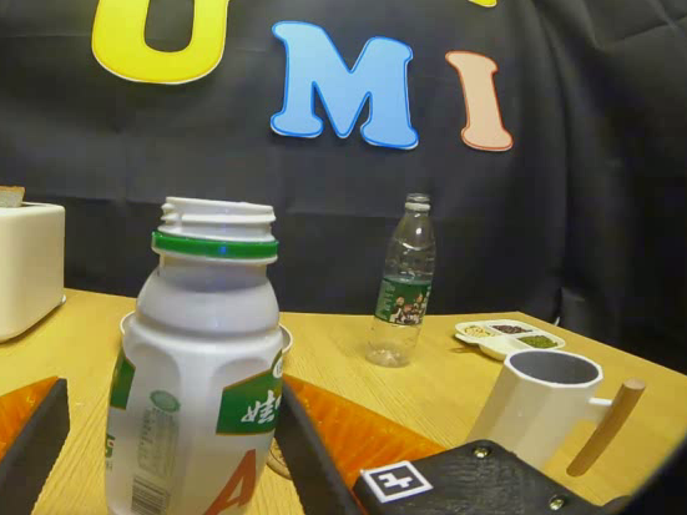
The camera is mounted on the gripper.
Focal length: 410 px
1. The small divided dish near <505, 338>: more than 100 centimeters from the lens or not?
Nope
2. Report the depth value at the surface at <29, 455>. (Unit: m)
0.076 meters
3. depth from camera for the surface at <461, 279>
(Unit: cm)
102.1 centimeters
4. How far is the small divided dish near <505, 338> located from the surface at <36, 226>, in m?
0.645 meters
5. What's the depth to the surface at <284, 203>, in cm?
80.8 centimeters
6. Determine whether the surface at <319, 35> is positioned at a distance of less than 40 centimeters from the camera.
Nope
